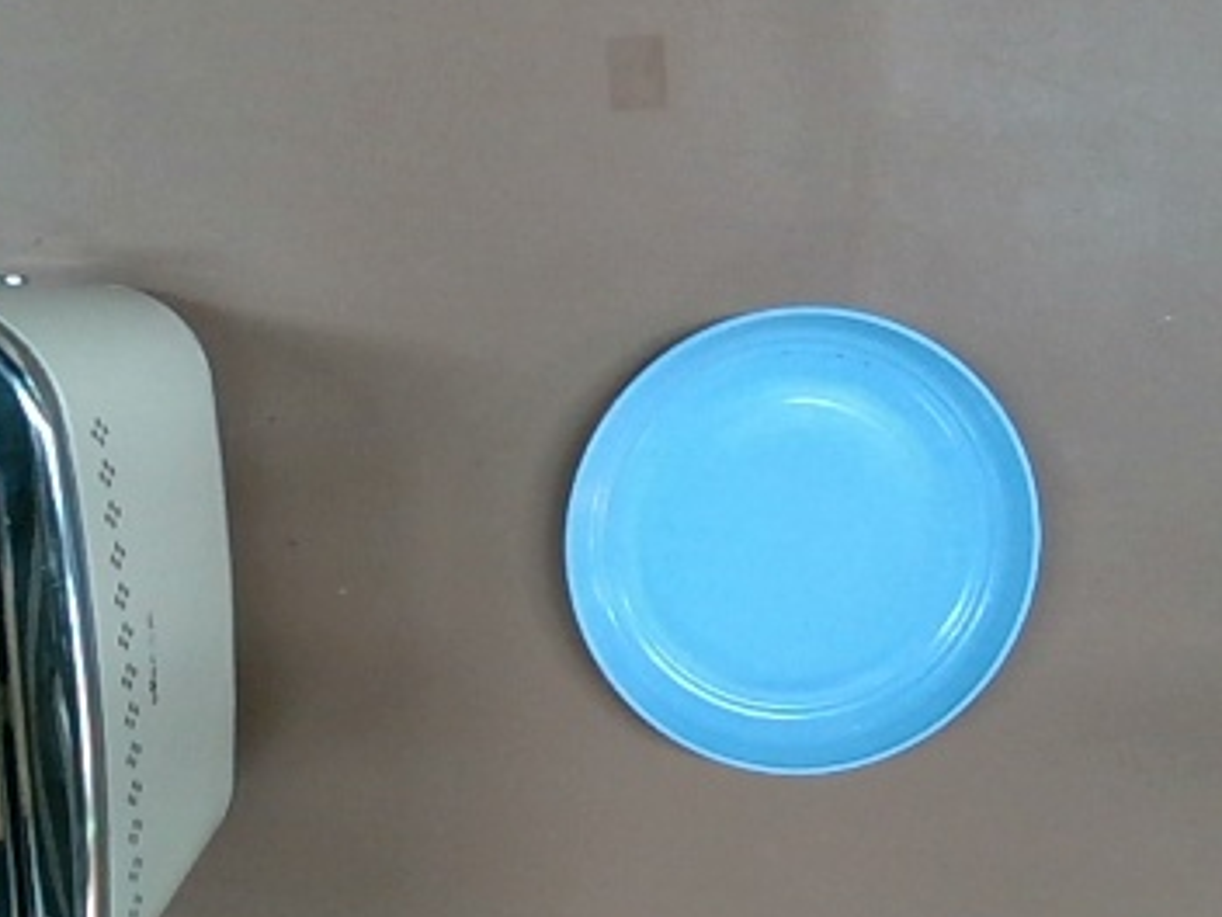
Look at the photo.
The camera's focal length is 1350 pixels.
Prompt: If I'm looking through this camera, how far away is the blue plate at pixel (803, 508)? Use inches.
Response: Maybe 22.6 inches.

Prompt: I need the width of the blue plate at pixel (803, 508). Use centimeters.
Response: Just about 19.9 centimeters.

